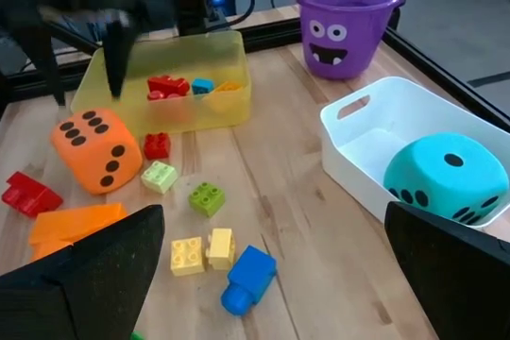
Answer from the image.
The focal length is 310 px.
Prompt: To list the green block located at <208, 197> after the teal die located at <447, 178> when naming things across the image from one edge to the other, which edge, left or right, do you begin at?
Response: right

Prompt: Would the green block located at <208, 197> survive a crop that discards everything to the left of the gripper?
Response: no

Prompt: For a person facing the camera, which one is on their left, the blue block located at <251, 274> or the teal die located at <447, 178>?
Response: the teal die

